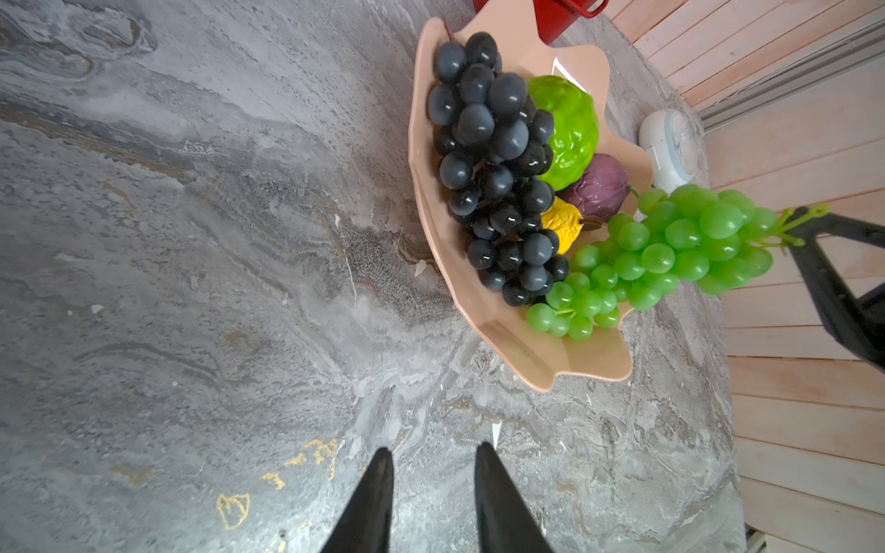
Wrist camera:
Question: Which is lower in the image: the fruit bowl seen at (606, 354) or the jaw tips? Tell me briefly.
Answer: In the image, the jaw tips appear lower than the fruit bowl seen at (606, 354).

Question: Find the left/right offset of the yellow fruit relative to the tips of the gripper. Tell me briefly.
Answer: Estimate: 94 millimeters to the right.

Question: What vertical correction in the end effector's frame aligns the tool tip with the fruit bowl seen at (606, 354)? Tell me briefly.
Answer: Go 56 millimeters down.

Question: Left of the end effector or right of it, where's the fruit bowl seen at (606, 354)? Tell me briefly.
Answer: Easy: right.

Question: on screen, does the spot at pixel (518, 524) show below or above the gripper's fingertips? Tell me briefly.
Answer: The spot at pixel (518, 524) appears below the gripper's fingertips in the shot.

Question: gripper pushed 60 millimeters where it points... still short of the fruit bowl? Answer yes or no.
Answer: Yes

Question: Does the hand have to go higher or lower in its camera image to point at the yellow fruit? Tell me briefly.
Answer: The gripper should go up.

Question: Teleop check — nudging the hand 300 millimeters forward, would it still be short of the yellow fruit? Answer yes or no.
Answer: No

